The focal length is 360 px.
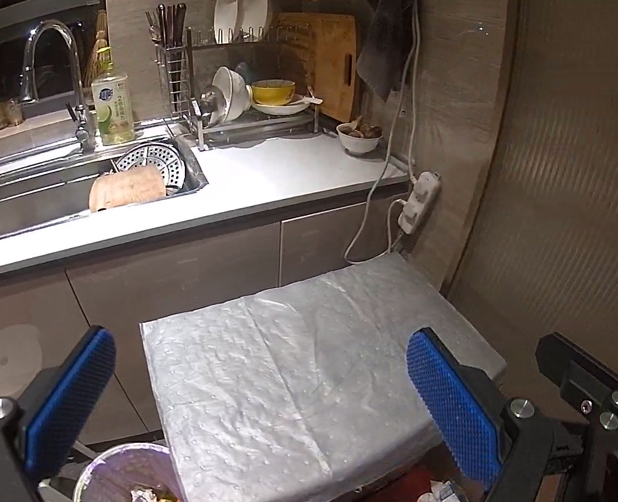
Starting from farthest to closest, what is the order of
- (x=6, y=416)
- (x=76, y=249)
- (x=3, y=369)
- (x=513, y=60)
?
1. (x=3, y=369)
2. (x=76, y=249)
3. (x=513, y=60)
4. (x=6, y=416)

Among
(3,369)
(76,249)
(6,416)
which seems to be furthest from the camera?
(3,369)

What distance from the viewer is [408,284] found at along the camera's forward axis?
76.3 centimetres

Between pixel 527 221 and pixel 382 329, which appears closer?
pixel 527 221

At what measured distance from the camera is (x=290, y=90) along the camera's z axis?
0.937 metres

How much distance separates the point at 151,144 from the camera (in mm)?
947

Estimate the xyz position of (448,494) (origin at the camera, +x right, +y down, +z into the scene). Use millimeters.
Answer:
(398, 651, 758)

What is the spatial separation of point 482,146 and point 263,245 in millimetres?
498

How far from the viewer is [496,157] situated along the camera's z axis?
57.2 cm

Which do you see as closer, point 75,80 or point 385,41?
point 385,41

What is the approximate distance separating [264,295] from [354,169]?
0.368m

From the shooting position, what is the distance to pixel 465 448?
7.9 cm

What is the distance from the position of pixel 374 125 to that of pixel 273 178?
1.066 ft

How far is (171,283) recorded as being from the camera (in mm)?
703

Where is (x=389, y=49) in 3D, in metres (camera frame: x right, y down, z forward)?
(0.181, -0.412, 0.656)

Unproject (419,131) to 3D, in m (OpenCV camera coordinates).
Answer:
(0.263, -0.274, 0.785)

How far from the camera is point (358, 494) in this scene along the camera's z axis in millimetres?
763

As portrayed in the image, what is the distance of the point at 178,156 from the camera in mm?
929

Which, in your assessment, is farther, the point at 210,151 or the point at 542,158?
the point at 210,151

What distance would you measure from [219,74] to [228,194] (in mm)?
383

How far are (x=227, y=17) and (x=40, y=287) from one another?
0.842m

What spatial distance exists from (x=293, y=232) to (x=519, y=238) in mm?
465

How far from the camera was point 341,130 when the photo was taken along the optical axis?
89.0cm
